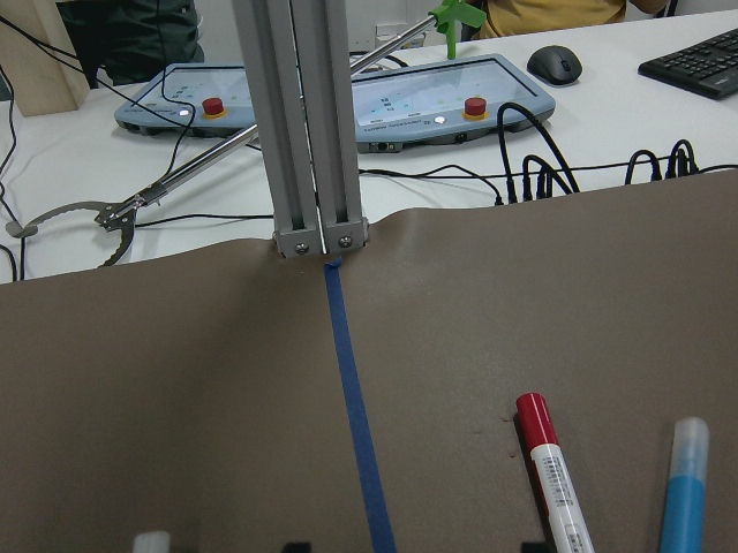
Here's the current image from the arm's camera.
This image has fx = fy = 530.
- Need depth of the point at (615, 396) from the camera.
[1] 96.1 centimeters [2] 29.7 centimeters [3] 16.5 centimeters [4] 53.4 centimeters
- [2] 29.7 centimeters
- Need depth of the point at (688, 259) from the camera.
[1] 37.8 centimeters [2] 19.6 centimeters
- [1] 37.8 centimeters
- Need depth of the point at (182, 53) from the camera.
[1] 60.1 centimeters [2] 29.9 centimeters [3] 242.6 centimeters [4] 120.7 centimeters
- [4] 120.7 centimeters
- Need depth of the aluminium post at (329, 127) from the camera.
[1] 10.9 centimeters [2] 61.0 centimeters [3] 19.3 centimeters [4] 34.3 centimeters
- [4] 34.3 centimeters
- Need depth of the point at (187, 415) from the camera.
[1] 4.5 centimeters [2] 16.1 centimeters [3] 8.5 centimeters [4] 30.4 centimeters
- [4] 30.4 centimeters
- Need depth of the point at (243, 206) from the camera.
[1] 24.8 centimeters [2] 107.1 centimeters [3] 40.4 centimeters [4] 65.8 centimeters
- [4] 65.8 centimeters
